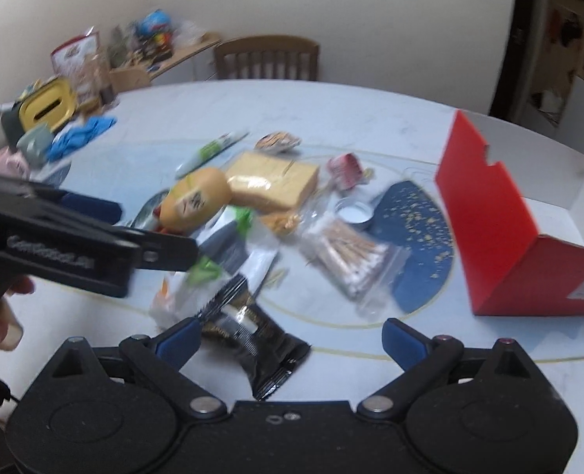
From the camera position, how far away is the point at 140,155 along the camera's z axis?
42.1 centimetres

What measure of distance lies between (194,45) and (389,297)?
4.069ft

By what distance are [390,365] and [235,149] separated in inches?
13.70

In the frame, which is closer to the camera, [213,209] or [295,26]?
[213,209]

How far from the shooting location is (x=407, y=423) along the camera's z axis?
4.7 centimetres

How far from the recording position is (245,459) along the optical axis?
40 millimetres

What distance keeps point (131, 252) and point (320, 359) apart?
15.4 cm

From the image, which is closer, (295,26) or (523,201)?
(523,201)

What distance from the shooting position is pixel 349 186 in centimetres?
31.4

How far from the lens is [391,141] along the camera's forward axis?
0.427 metres

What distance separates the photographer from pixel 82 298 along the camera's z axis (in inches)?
9.44

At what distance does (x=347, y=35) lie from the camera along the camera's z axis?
1014 mm

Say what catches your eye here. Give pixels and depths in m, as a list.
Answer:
- red-white roll (344, 169): 0.307 m
- yellow sponge (274, 181): 0.315 m
- black snack packet (252, 337): 0.183 m
- blue cloth (82, 136): 0.470 m
- tan gourd (195, 200): 0.250 m
- white bottle cap (354, 212): 0.307 m

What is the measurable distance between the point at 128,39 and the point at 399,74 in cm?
114.9

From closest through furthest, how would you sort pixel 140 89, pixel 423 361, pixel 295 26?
pixel 423 361
pixel 140 89
pixel 295 26

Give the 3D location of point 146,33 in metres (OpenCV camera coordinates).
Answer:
(-0.626, -0.892, 0.914)

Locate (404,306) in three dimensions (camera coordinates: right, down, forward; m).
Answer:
(0.098, 0.060, 0.236)

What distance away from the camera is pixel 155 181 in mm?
367
